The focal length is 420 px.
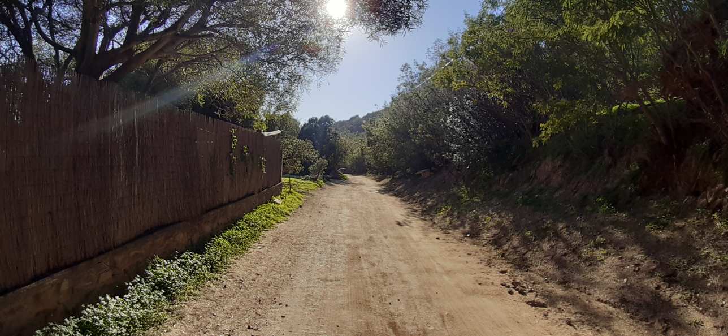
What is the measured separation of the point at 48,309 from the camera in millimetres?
3889

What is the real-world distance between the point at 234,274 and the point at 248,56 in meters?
5.05

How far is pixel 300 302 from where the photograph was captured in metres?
5.39

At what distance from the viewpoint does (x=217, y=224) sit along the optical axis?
341 inches

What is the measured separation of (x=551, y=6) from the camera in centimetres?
732

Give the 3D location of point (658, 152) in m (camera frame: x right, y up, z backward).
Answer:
(5.45, 0.29, -7.83)

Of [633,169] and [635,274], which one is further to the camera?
[633,169]

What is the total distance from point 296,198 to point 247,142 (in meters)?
5.46

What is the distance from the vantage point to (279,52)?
365 inches

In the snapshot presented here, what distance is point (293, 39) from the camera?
9148 mm

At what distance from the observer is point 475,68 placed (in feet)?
41.7

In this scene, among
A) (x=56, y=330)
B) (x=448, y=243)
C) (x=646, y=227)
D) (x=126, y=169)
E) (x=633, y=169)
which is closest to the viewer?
(x=56, y=330)

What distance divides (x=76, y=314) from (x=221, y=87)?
9.27m

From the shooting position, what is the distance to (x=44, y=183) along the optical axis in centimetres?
397

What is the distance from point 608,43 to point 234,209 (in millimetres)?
8167

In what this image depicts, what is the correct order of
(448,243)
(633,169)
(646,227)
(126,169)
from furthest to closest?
(448,243) → (633,169) → (646,227) → (126,169)

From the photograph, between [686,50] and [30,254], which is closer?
[30,254]

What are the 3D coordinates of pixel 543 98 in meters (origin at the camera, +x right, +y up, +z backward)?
(4.66, 1.81, -10.99)

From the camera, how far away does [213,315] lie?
4867 mm

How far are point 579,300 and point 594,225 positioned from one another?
8.29ft

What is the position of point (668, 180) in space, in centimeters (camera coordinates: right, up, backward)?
(529, -21, -735)

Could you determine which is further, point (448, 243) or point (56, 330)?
point (448, 243)

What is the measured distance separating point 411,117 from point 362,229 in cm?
1661
